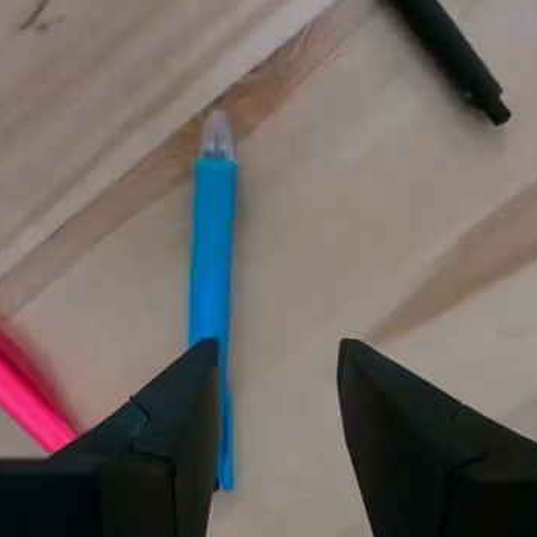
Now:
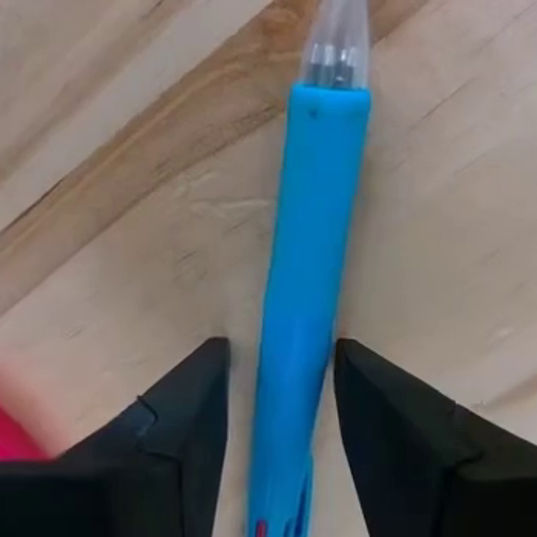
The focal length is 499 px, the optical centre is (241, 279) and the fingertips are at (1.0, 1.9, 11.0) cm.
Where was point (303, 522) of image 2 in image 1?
[227, 440]
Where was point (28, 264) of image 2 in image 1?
[51, 266]
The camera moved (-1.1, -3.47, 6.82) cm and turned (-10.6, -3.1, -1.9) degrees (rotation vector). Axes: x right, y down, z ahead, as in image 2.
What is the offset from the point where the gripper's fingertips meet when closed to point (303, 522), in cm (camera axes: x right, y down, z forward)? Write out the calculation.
Same point in image 1: (227, 440)
Lens distortion: small
With the camera's turn undone = (227, 440) rotated by (10.6, 3.1, 1.9) degrees = (250, 343)
Disparity in y = 343 − 522 = -179 px
Pixels from centre = 343 − 279 = 64 px
Depth = (focal length × move down − pixels from centre × move ahead) ÷ disparity = (499 × (-3.47) − 64 × 6.82) ÷ (-179) = (-1731.53 − 436.48) ÷ (-179) = -2168.01 ÷ (-179) = 12.1 cm
Right of the camera = (x − centre x) × depth ÷ focal length = (303 − 241) × 12.1 ÷ 499 = 1.5 cm
Down from the camera = (y − centre y) × depth ÷ focal length = (522 − 279) × 12.1 ÷ 499 = 5.9 cm
From the fingertips = (right, down, depth) − fingertips = (1.5, 5.9, 12.1) − (1.0, 1.9, 11.0) = (0.5, 4.0, 1.1) cm
Between the fingers? no
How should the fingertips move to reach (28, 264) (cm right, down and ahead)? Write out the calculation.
Same point in image 1: (51, 266)
Lens distortion: small
With the camera's turn undone = (51, 266) rotated by (10.6, 3.1, 1.9) degrees = (79, 167)
Disparity in y = 167 − 264 = -97 px
Pixels from centre = 167 − 279 = -112 px
Depth = (focal length × move down − pixels from centre × move ahead) ÷ disparity = (499 × (-3.47) − (-112) × 6.82) ÷ (-97) = (-1731.53 − (-763.84)) ÷ (-97) = -967.69 ÷ (-97) = 10.0 cm
Right of the camera = (x − centre x) × depth ÷ focal length = (28 − 241) × 10.0 ÷ 499 = -4.3 cm
Down from the camera = (y − centre y) × depth ÷ focal length = (264 − 279) × 10.0 ÷ 499 = -0.3 cm
From the fingertips = (right, down, depth) − fingertips = (-4.3, -0.3, 10.0) − (1.0, 1.9, 11.0) = (-5.3, -2.2, -1.0) cm
Between the fingers? no
